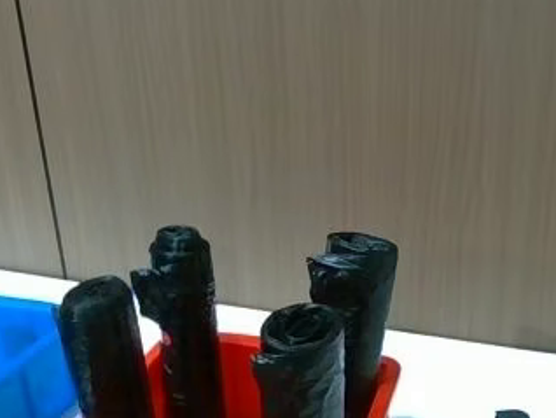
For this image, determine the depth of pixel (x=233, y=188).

about 665 mm

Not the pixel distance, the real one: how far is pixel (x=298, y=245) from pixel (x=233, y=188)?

about 83 mm

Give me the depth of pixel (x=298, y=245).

about 660 mm

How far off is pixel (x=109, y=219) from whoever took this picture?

about 736 mm

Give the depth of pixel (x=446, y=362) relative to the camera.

about 593 mm

